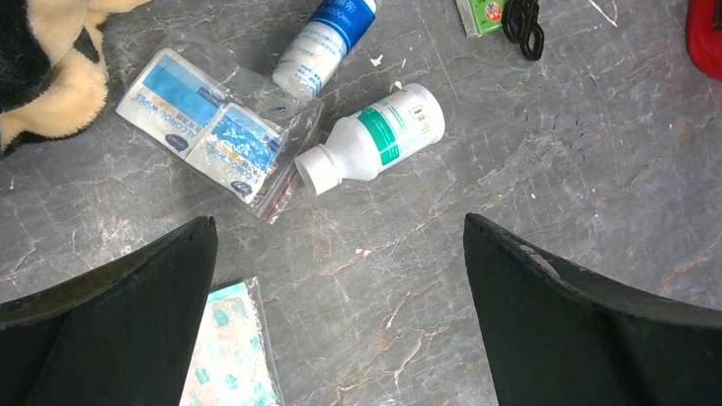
the white green-labelled plastic bottle at 387,131 forward separation from the fingertips along the gripper's pointing direction (centimeters): 11
the scissors lateral side vs the fingertips: right
the white green-labelled plastic bottle at 387,131 left or right of hand: right
